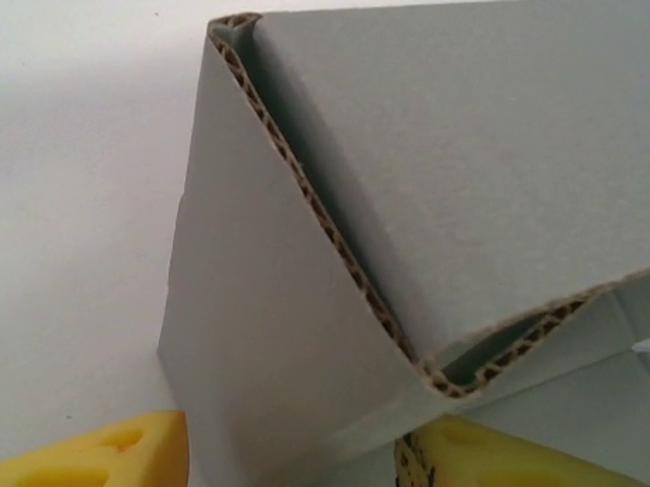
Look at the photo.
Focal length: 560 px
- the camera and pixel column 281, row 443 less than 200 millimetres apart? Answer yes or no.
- yes
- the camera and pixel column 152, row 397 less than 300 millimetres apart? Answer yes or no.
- yes
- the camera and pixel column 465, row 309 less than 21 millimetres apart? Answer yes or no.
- no
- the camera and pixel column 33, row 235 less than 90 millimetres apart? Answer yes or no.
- no
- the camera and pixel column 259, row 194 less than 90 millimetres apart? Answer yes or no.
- yes
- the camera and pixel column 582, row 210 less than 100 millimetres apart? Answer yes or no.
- yes
